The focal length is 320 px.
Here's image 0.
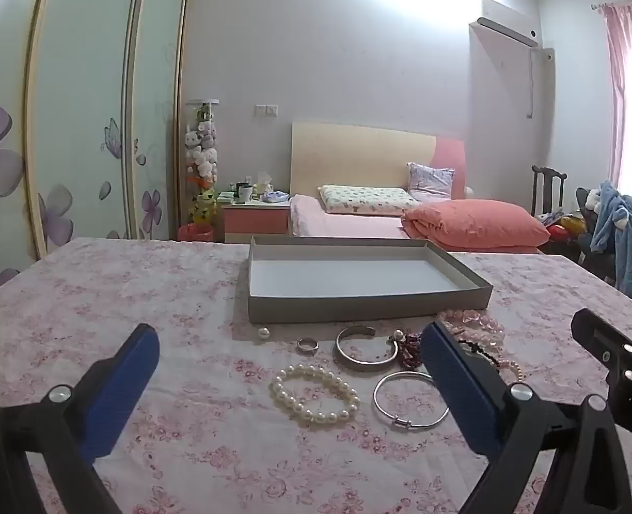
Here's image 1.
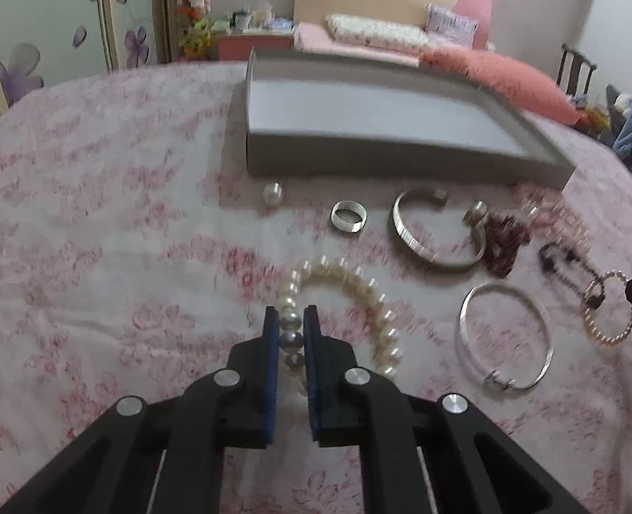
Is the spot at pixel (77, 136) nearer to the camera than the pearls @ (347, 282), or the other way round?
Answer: pearls @ (347, 282)
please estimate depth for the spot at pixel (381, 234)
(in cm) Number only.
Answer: 18.7
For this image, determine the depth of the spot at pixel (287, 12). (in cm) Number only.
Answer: 166.1
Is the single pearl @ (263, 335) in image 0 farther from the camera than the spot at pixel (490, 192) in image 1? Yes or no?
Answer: Yes.
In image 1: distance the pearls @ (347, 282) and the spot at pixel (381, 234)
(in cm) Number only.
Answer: 4.4
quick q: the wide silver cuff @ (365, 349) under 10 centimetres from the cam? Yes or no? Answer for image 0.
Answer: No.
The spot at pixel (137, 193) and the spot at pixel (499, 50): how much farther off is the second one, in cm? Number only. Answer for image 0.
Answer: 64.7
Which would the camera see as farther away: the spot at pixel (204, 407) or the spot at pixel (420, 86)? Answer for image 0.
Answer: spot at pixel (420, 86)
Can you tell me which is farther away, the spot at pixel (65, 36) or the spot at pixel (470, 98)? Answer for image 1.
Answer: spot at pixel (65, 36)
